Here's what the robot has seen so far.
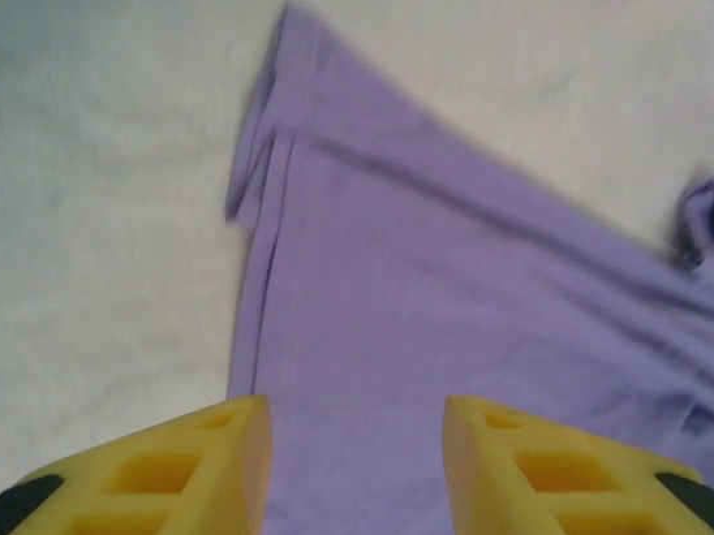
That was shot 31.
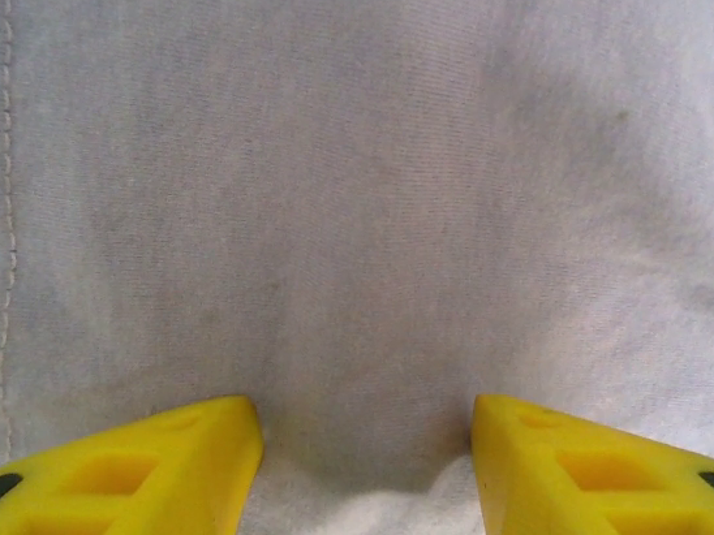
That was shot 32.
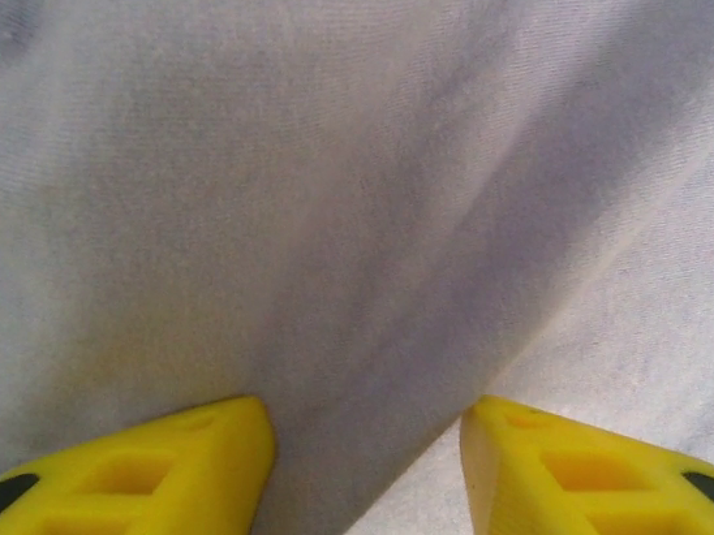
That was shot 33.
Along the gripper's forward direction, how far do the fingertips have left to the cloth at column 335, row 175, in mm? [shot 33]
11 mm ahead.
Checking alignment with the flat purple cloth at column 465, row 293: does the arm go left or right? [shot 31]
Confirmed: right.
